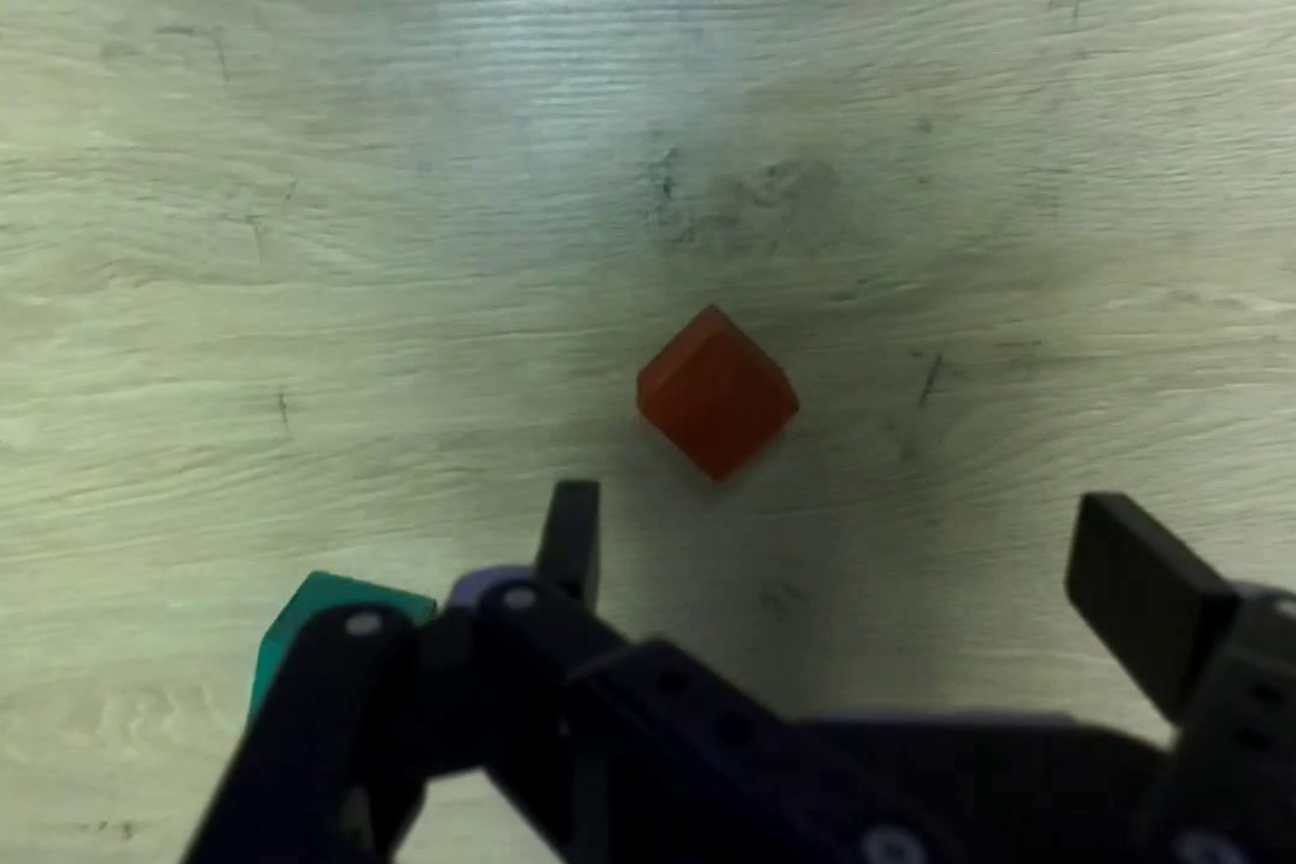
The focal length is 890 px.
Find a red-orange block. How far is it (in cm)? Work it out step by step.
Location: (712, 387)
Edge pixels: (672, 439), (761, 350)
Span in pixels = √((761 − 672)² + (439 − 350)²) = 126 px
Real span ≈ 4.2 cm
Distance from the camera = focal length × real span ÷ span in pixels = 890 × 4.2 ÷ 126 = 29.7 cm
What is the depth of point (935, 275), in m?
0.316
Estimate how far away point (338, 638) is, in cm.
10.5
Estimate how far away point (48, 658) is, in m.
0.369
